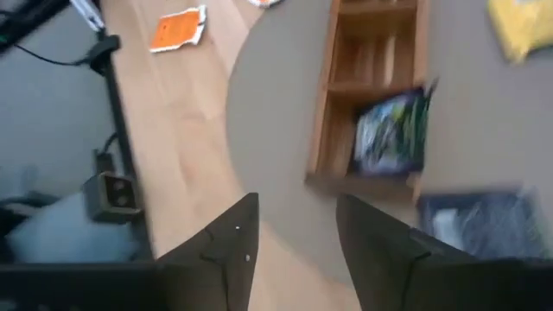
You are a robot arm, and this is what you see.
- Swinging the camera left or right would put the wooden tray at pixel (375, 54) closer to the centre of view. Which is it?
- Right
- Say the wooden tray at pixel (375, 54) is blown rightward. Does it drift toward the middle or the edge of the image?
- The edge
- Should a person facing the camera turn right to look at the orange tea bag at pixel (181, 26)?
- Yes
